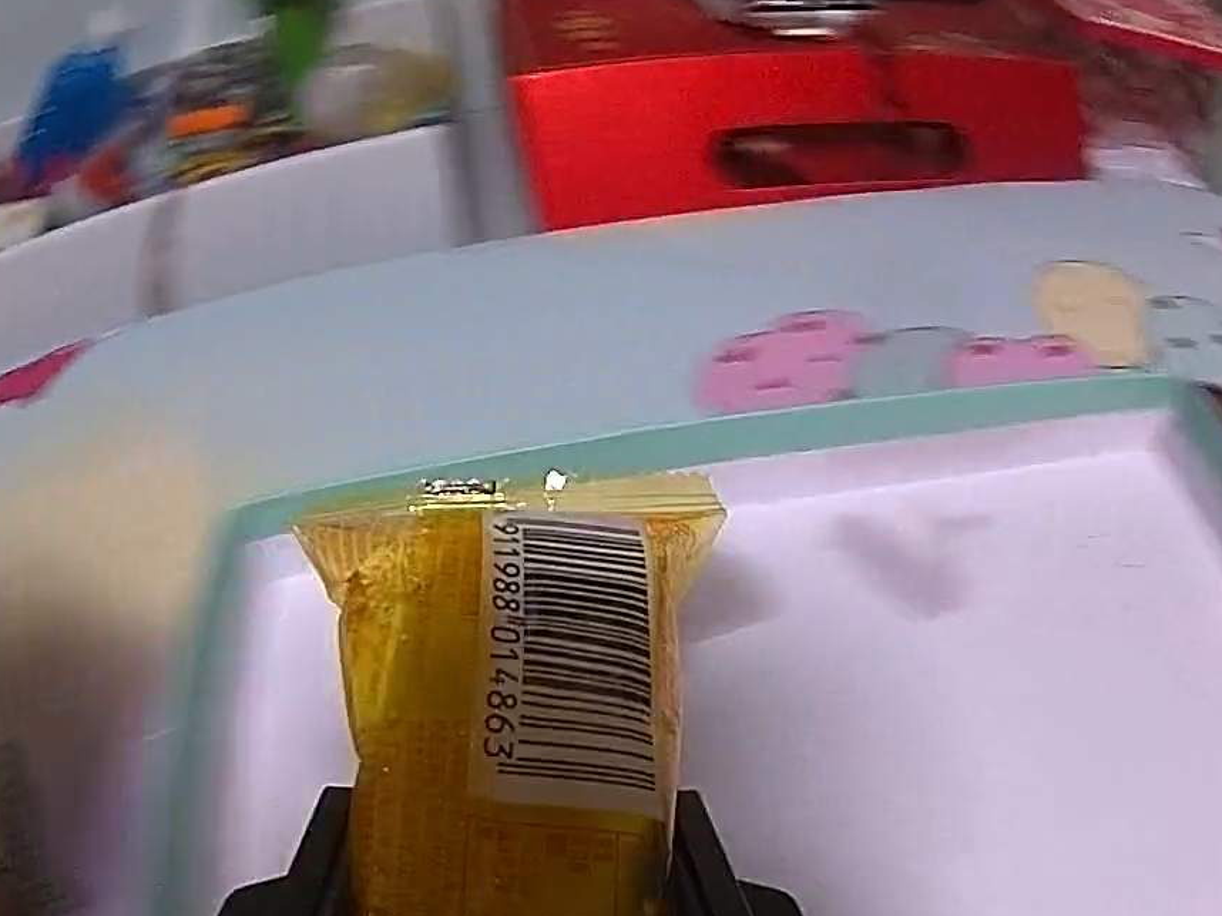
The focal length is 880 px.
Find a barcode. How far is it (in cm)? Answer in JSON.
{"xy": [567, 731], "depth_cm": 10.3}
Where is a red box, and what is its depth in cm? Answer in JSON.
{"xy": [645, 107], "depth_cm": 38.6}
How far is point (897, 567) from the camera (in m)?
0.217
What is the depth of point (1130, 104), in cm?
42.4
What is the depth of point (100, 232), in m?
0.375
